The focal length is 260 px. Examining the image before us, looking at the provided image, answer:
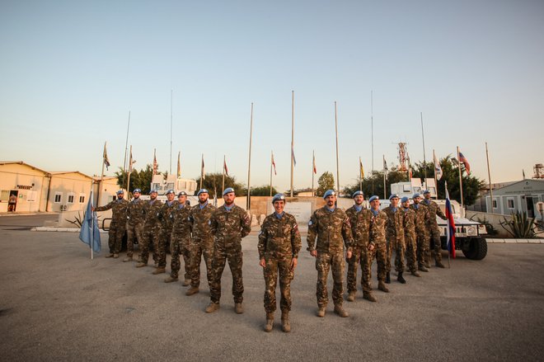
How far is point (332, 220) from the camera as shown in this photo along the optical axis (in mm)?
4445

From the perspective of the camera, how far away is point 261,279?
20.8 ft

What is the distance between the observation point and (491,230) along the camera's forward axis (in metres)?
15.1

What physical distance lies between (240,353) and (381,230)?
3.71 m

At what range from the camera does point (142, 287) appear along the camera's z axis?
18.1ft

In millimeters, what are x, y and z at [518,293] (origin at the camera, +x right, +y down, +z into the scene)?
(4877, 2222, 5246)

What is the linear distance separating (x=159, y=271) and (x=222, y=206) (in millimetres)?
3234

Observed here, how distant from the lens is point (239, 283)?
4.36 m

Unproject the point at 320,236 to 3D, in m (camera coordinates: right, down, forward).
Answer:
(0.80, 0.91, 4.38)

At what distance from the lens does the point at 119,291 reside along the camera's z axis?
522 centimetres

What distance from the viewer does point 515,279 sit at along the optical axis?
6.18m

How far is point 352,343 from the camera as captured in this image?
3.33 metres

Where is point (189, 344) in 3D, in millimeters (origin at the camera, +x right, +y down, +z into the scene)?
(-1026, 2022, 3279)

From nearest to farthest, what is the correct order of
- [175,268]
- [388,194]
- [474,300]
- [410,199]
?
[474,300]
[175,268]
[410,199]
[388,194]

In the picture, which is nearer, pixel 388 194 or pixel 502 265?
pixel 502 265

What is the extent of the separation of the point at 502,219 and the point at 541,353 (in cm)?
1580

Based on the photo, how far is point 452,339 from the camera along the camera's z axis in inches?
135

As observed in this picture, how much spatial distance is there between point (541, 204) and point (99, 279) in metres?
21.3

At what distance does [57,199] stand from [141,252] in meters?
37.5

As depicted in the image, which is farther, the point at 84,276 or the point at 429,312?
the point at 84,276

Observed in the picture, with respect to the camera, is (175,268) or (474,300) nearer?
(474,300)

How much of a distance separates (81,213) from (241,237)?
708 inches

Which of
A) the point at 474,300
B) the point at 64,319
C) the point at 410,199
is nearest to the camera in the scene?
the point at 64,319
